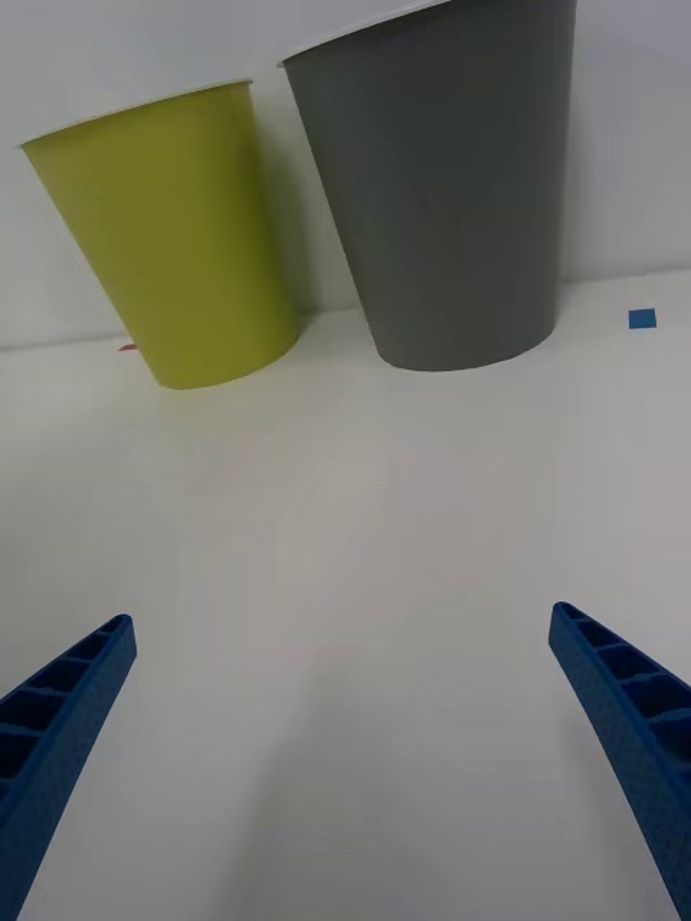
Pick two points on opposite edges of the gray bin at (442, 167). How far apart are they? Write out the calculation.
Actual size ≈ 23.8 cm
Opposite edges: (422, 9), (531, 346)
Size in pixels = sqrt((531 - 422)^2 + (346 - 9)^2) = 354 px
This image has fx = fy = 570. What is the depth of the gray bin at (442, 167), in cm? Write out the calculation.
Distance = focal length * actual size / size in pixels = 570 * 23.8 / 354 = 38.3 cm
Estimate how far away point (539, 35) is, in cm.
33.2
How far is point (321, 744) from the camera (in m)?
0.22
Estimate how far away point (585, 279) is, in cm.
55.2
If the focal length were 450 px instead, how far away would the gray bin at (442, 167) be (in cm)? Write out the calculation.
Distance = focal length * actual size / size in pixels = 450 * 23.8 / 354 = 30.3 cm
